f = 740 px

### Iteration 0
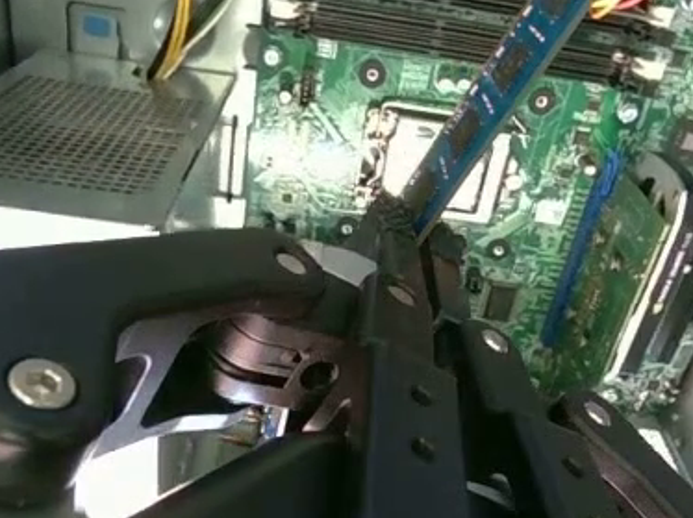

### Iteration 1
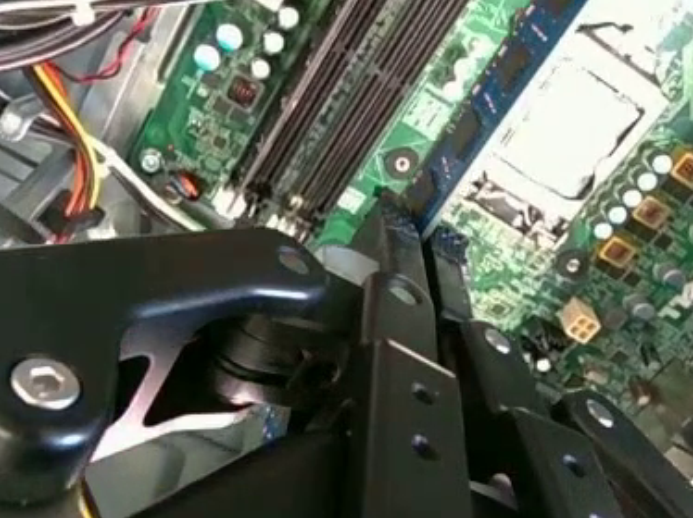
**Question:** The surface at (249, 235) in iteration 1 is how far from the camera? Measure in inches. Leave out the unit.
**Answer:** 4.5

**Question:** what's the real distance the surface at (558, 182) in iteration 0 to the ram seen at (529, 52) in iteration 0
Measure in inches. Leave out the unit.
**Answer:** 7.8

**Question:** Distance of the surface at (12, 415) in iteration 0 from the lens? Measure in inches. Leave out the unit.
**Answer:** 2.6

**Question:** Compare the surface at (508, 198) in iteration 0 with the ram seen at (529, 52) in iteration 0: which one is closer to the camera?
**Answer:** ram seen at (529, 52) in iteration 0

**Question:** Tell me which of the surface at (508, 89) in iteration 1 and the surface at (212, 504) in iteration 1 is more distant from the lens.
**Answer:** surface at (508, 89) in iteration 1

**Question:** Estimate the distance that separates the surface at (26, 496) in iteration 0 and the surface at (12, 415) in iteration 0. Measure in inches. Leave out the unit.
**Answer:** 0.4

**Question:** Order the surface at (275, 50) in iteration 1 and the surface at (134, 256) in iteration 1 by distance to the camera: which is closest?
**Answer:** surface at (134, 256) in iteration 1

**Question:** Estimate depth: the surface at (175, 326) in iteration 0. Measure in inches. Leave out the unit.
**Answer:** 3.8

